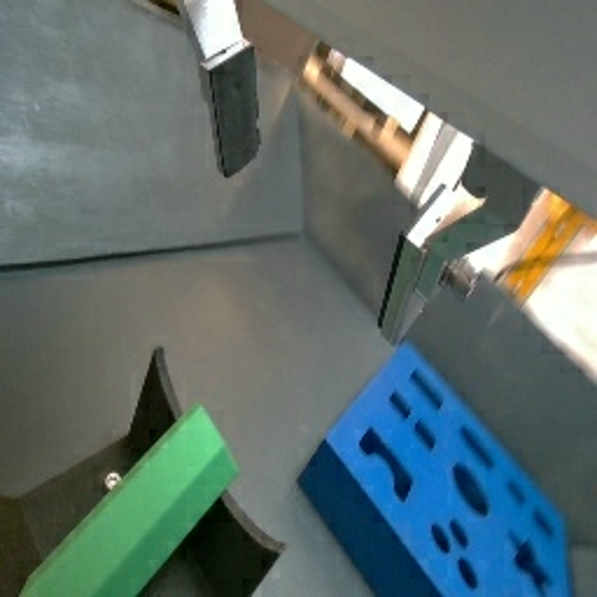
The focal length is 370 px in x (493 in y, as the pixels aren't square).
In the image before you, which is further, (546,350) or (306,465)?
(546,350)

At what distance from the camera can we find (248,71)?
14.4 cm

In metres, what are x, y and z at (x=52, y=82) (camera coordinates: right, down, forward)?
(-0.220, -0.149, 0.331)

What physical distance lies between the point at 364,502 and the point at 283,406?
11.3 cm

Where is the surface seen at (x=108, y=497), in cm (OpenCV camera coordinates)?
(-9.5, 7.7, 18.6)

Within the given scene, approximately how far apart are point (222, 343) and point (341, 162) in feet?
1.175

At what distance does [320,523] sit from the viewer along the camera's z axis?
0.310 meters

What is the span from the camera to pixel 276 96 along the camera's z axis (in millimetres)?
605

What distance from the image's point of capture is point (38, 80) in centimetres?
32.2

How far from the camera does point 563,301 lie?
0.516 metres

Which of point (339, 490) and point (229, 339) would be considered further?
point (229, 339)

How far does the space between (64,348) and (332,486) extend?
23.2cm

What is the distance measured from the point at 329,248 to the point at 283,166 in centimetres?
13.0

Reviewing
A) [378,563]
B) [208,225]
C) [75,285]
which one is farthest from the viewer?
[208,225]

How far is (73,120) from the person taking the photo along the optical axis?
34.3cm

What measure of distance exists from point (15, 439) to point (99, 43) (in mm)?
298

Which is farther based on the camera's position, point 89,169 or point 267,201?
point 267,201

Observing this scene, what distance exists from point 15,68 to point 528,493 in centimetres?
60.3

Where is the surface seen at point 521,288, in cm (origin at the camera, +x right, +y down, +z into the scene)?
(34.1, -1.2, 53.8)

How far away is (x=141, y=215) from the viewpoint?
39.4 cm

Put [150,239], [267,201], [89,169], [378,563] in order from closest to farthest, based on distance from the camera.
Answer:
[378,563], [89,169], [150,239], [267,201]

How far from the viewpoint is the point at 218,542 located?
21.8 centimetres

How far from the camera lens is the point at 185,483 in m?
0.181
